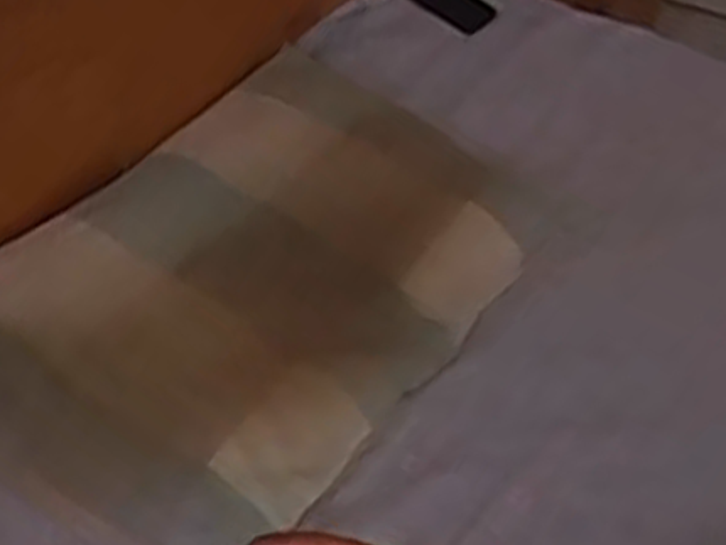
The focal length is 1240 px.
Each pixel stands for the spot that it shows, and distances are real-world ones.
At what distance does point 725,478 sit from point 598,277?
29.5 centimetres

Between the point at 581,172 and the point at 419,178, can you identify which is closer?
the point at 419,178

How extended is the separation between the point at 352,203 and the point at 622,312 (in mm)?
318

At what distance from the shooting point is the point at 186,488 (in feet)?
3.550

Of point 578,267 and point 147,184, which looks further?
point 578,267

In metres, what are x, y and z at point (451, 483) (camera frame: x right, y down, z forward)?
(0.082, 0.195, 1.164)

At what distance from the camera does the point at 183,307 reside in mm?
1156

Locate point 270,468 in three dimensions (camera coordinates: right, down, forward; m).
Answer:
(-0.083, 0.176, 1.115)

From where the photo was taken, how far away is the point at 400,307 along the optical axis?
1243 millimetres

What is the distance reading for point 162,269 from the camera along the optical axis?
3.835ft

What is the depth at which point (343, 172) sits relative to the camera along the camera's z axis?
1390 millimetres

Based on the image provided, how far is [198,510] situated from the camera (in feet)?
3.544

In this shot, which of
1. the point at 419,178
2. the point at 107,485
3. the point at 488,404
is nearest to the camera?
the point at 107,485

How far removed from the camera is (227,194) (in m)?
1.256

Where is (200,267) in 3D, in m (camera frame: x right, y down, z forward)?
(-0.155, -0.005, 1.177)

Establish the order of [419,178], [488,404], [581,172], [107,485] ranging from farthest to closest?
[581,172] → [419,178] → [488,404] → [107,485]

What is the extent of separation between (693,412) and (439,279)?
12.54 inches

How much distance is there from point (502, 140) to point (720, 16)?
3.657 ft

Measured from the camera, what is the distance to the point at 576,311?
4.188ft

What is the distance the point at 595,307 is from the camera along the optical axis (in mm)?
1295

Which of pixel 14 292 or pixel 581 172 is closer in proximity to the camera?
pixel 14 292

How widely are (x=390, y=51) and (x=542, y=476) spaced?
2.220 ft

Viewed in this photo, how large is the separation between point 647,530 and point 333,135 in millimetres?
539
